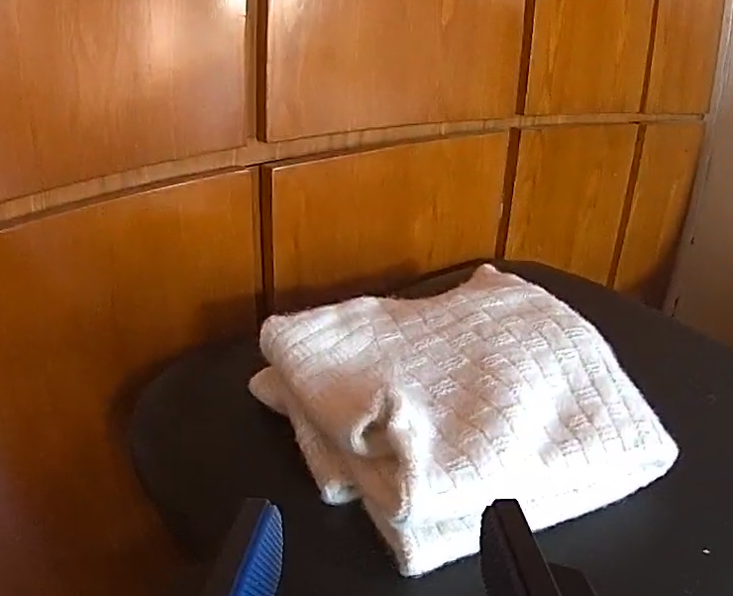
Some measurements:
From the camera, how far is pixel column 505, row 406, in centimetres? 36.1 cm.
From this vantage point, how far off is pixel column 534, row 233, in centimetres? 99.6 cm.
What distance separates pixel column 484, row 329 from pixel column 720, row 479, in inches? 9.3 in.
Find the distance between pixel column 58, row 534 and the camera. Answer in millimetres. 606 mm.
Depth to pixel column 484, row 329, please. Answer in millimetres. 441 mm.
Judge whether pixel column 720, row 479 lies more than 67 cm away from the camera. Nope.
